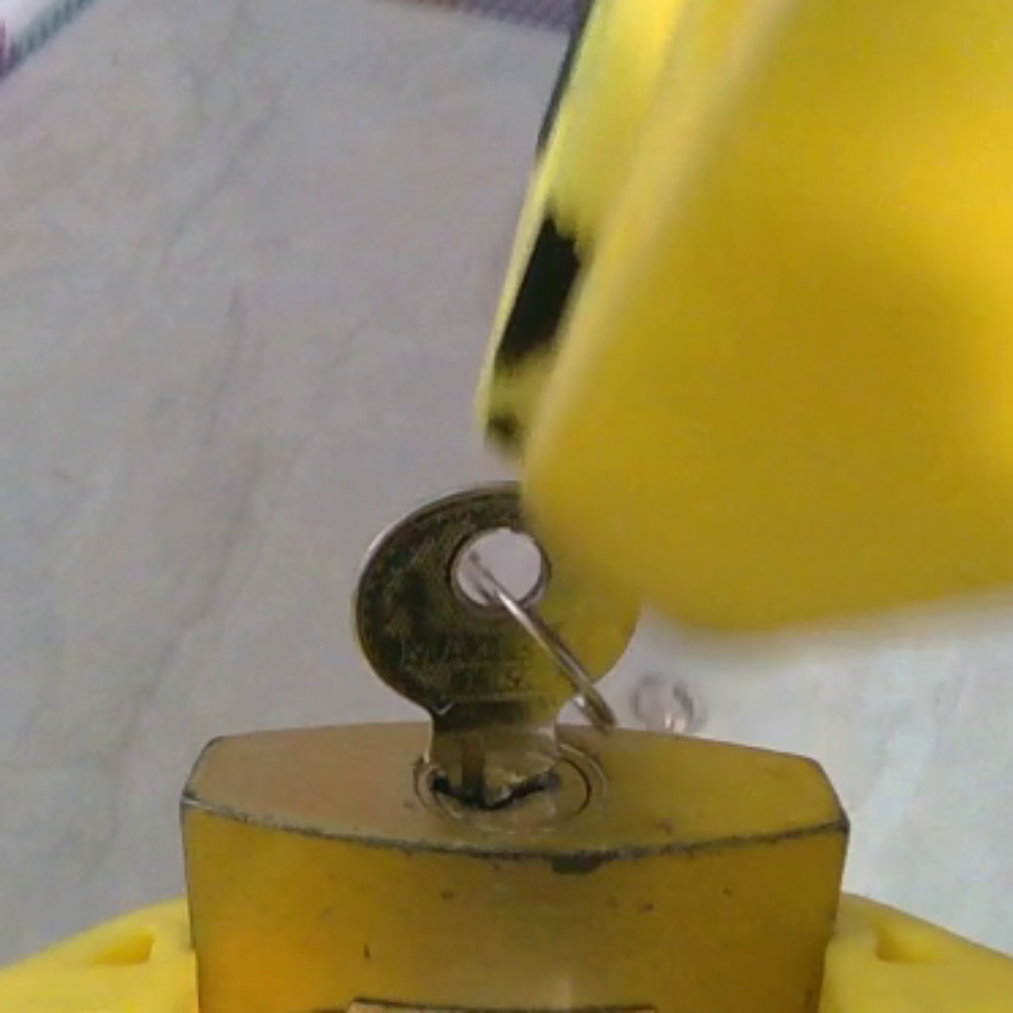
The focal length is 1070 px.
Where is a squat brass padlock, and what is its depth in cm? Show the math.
Location: (511, 943)
Edges: (186, 847), (843, 847)
Apparent size = 843 - 186 = 657 px
Physical size ~ 4.5 cm
Distance = focal length * physical size / apparent size = 1070 * 4.5 / 657 = 7.3 cm
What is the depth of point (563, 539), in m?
0.054
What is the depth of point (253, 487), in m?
0.456
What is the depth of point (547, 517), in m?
0.054
